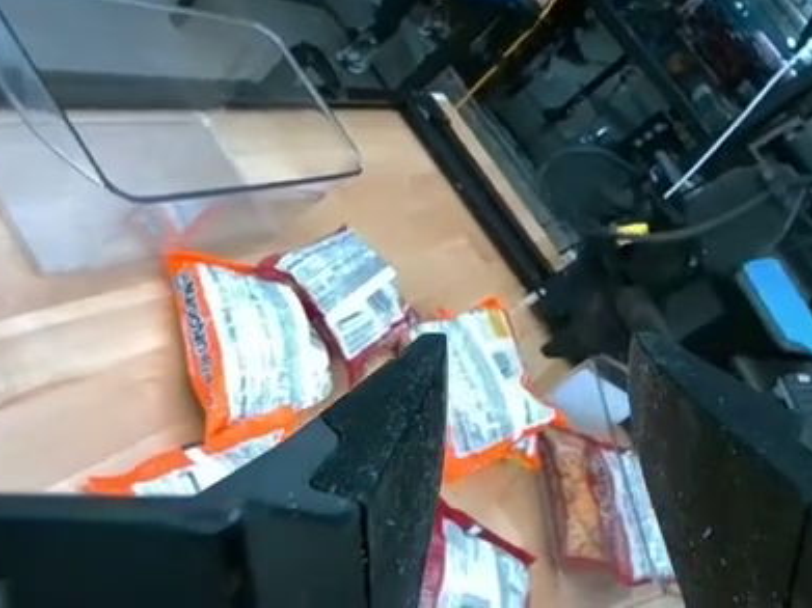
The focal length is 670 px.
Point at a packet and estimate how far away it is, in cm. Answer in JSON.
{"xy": [256, 355], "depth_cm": 42.6}
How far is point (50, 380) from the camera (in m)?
0.363
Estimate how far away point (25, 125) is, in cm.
35.2
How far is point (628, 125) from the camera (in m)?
3.495
